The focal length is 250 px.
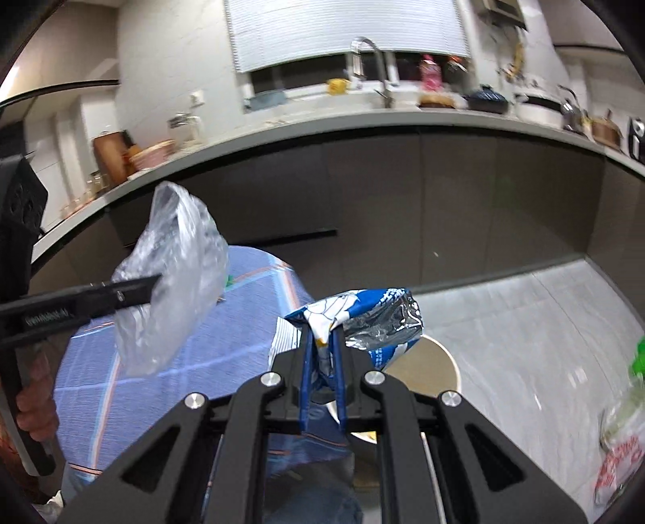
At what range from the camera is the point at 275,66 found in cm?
106.5

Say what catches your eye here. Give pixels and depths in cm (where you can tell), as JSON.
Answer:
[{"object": "white bin", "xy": [444, 363], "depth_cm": 32.8}, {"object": "crumpled blue-and-white foil snack wrapper", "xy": [363, 319], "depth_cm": 13.4}, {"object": "clear plastic bag", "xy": [177, 282]}, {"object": "blue checked tablecloth", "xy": [250, 315], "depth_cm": 33.0}]

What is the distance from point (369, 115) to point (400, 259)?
57.2cm

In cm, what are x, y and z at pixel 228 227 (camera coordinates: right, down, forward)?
(-36.4, -15.5, 89.4)

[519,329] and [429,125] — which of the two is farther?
[519,329]

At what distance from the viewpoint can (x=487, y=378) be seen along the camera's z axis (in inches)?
26.39

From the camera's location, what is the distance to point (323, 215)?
2.858 ft

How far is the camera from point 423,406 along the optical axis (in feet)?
0.23

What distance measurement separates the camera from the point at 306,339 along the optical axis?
10.7 centimetres

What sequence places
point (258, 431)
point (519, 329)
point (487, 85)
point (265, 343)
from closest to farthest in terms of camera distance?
1. point (258, 431)
2. point (265, 343)
3. point (519, 329)
4. point (487, 85)

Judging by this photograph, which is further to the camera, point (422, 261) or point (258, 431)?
point (422, 261)

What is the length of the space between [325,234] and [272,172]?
300mm

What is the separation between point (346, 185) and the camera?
808 millimetres

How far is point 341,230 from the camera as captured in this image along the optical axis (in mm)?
906

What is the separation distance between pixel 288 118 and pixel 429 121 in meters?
0.77

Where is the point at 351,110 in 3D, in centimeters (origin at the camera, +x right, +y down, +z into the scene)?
(14.8, -85.0, 114.1)

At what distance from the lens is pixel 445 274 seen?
1022 millimetres

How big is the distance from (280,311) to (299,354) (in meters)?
0.24
